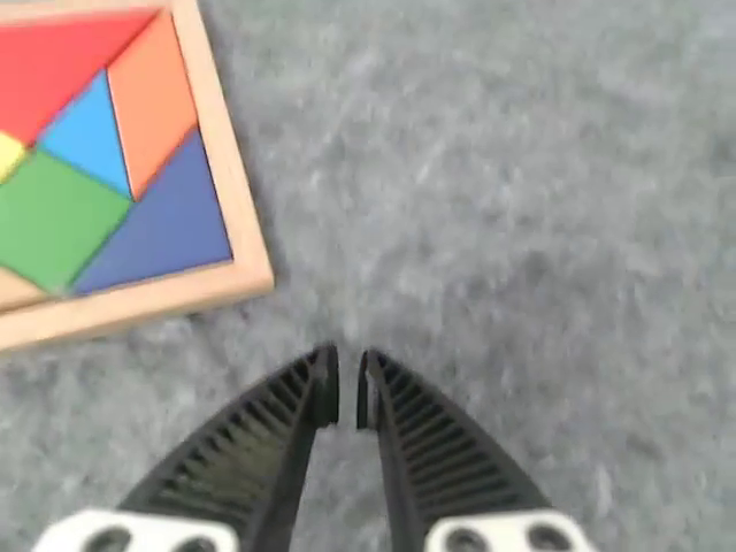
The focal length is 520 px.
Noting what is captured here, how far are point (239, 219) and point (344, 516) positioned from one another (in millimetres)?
95

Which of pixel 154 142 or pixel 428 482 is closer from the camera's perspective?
pixel 428 482

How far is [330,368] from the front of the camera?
0.119m

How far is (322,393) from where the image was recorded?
0.113 meters

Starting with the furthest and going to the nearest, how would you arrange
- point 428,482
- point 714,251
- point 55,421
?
point 714,251, point 55,421, point 428,482

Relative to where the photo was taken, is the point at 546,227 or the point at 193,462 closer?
the point at 193,462

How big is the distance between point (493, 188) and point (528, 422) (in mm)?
81

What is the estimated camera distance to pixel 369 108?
195mm

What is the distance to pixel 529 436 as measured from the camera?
15.9 centimetres

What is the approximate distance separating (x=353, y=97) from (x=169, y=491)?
0.154 meters

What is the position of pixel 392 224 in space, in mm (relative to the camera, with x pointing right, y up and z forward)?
(10, 16, 179)

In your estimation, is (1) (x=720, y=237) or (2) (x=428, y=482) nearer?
(2) (x=428, y=482)

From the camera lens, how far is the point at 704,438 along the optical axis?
0.539 ft

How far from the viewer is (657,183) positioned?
0.642 feet

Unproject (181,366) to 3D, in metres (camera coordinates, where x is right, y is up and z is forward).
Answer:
(-0.054, -0.028, 0.156)

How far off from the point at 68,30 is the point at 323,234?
0.389 feet

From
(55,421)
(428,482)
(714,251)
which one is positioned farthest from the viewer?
(714,251)

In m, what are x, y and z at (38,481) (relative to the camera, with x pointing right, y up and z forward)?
(-0.088, -0.057, 0.142)

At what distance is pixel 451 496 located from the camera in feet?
0.273

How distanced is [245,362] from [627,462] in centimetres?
12.0

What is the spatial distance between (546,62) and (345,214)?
0.353 ft

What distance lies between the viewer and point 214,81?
0.188 meters

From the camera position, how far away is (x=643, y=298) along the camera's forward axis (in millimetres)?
179
